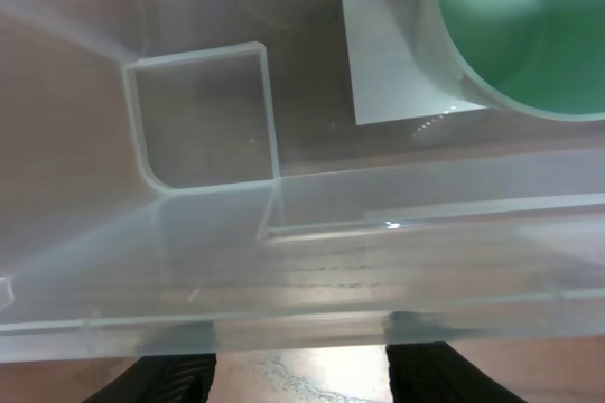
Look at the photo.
To line up with the white label located at (397, 67), the gripper should sidestep right.
Left/right direction to push the white label located at (397, 67) to the green bowl located at (538, 56): right.
